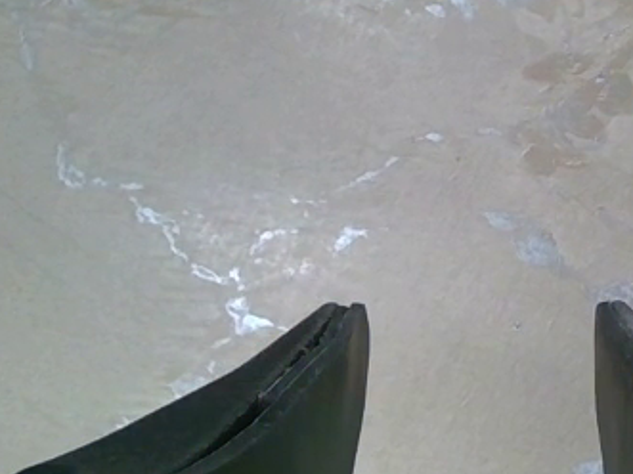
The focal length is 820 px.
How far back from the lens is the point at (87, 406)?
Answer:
around 0.332 m
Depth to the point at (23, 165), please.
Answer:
around 0.343 m
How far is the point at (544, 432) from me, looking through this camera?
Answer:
around 0.311 m
